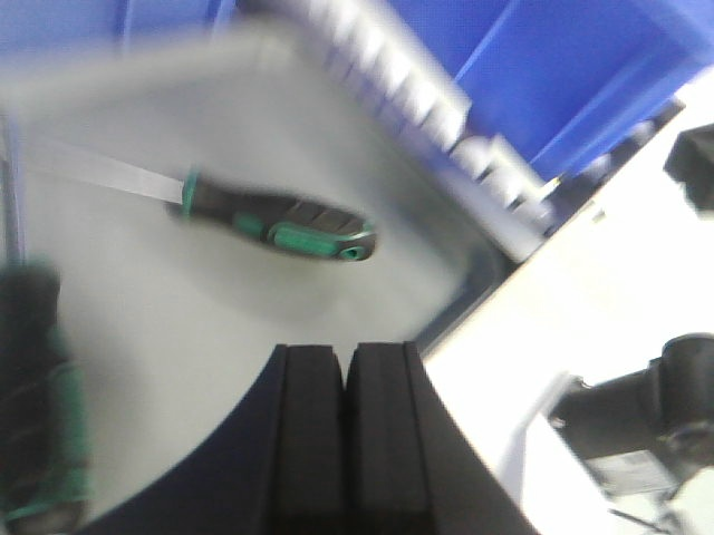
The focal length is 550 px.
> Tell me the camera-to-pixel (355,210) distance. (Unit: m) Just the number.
0.360
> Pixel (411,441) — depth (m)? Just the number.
0.079
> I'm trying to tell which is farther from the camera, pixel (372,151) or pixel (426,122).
pixel (426,122)
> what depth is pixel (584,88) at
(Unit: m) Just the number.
0.430
